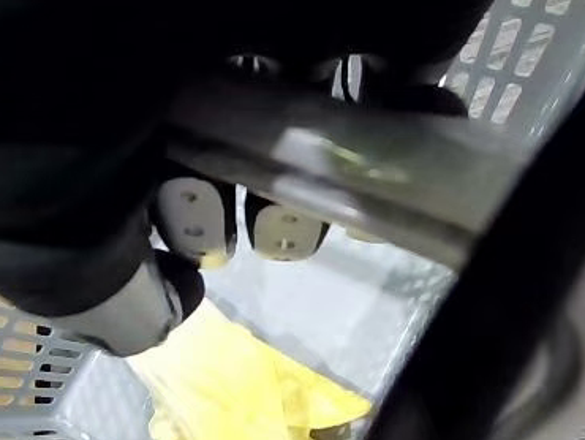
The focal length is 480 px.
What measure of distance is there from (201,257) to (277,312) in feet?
0.783

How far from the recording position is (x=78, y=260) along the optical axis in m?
0.071

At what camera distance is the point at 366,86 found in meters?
0.089

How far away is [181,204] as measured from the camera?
95 mm

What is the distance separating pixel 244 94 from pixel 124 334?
0.058 metres

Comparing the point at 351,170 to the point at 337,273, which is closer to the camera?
the point at 351,170

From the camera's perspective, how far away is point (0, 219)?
58 millimetres

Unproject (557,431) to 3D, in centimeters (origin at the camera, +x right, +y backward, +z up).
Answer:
(3.7, -7.2, -3.0)

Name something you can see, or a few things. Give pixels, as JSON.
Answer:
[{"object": "yellow leafy vegetable", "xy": [241, 426]}]

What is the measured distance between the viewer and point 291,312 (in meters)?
0.340

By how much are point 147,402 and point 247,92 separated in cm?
31.0

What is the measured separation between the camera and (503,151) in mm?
63

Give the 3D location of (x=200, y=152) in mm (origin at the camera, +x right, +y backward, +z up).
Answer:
(-14, -75, 10)

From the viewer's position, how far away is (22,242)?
0.210 feet

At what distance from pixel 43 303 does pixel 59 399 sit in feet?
1.025

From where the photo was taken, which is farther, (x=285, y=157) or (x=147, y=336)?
(x=147, y=336)

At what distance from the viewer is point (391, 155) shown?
65mm

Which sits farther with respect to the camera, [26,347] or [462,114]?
[26,347]
